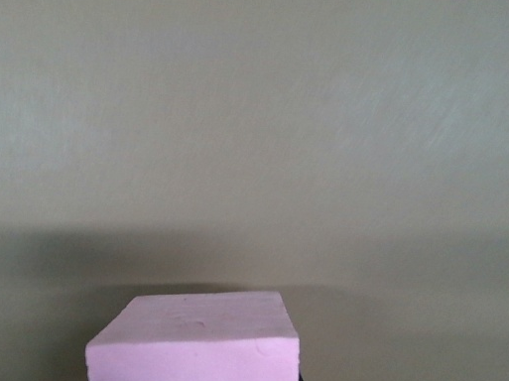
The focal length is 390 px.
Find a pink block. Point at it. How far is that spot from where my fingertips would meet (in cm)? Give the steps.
Where the fingertips would meet: at (205, 368), depth ≈ 16.4 cm
Pink block: at (193, 373), depth ≈ 10.5 cm
Ahead = object depth - fingertip depth = 10.5 - 16.4 = -5.9 cm
Right of the fingertips ≈ 0.1 cm
Down from the fingertips ≈ -2.0 cm
Total distance = sqrt(ahead^2 + right^2 + down^2) = sqrt((-5.9)^2 + 0.1^2 + (-2.0)^2) = 6.2 cm
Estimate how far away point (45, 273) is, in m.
0.229
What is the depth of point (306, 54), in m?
0.204
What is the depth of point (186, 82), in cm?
20.9
